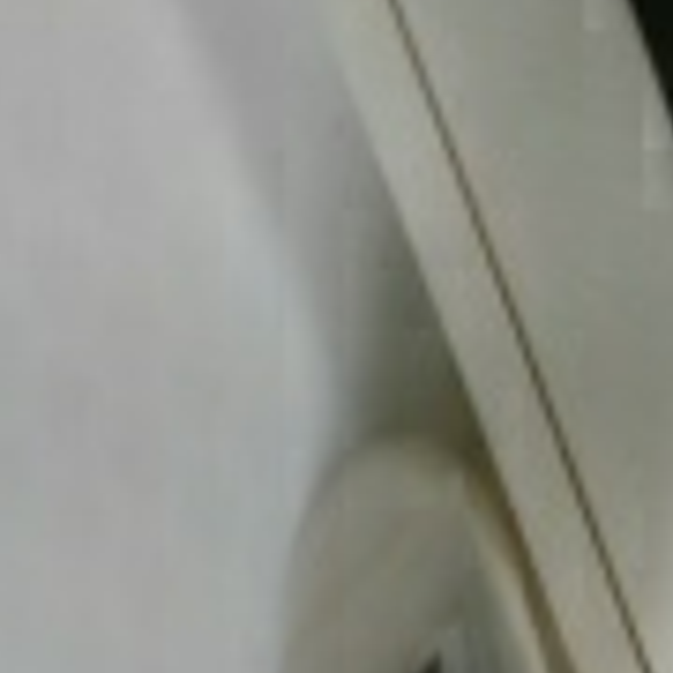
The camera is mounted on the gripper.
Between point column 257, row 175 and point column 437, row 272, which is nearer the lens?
point column 437, row 272
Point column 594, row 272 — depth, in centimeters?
12.4
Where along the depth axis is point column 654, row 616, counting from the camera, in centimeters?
12.8
